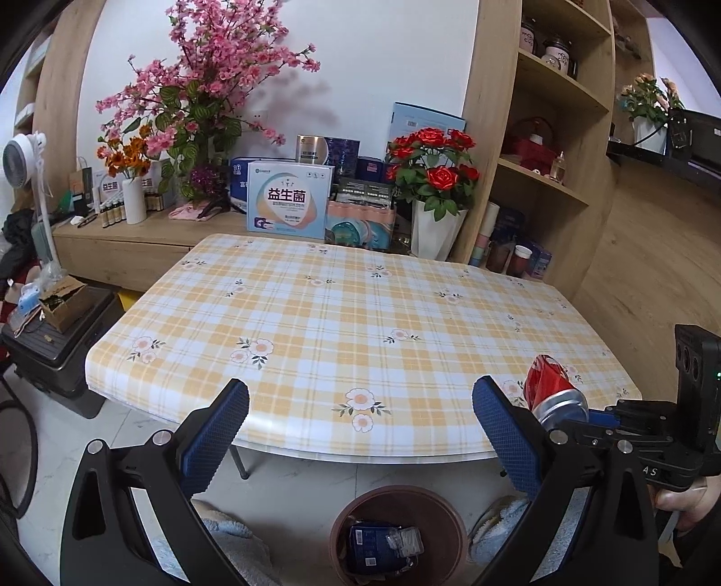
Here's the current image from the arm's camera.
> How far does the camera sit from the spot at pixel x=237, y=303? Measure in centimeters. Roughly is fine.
49 centimeters
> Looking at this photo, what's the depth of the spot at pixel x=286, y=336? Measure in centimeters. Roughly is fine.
44 centimeters
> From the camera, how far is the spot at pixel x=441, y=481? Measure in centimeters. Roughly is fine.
70 centimeters
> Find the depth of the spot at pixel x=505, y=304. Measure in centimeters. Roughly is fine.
66 centimeters
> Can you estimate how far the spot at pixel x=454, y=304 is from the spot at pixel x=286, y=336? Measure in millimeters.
384 millimeters
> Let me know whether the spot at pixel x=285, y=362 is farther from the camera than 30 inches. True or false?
false
